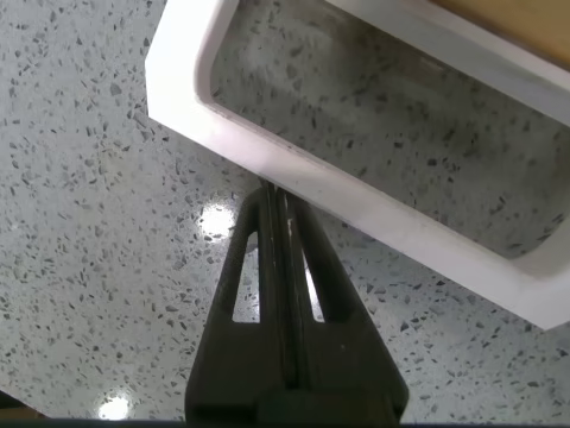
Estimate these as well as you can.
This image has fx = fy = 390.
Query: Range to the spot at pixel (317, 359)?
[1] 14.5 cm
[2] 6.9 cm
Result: [2]
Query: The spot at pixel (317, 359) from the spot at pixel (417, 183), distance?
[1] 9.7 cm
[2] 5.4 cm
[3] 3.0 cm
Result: [1]
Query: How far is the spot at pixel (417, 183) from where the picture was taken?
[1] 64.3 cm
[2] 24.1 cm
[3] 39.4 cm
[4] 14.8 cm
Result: [4]
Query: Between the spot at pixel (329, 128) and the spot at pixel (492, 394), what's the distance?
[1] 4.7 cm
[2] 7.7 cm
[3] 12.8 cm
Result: [3]
